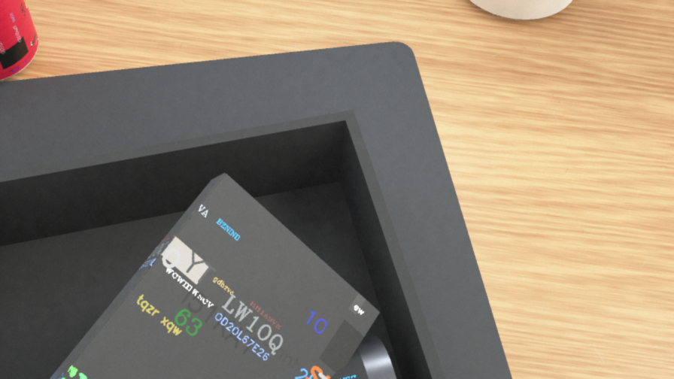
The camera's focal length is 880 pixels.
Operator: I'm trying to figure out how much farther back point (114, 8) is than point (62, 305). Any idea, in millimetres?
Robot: 150mm
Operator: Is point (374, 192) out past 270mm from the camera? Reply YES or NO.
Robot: YES
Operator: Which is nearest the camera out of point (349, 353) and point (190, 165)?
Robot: point (349, 353)
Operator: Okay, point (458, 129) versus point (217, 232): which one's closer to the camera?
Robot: point (217, 232)
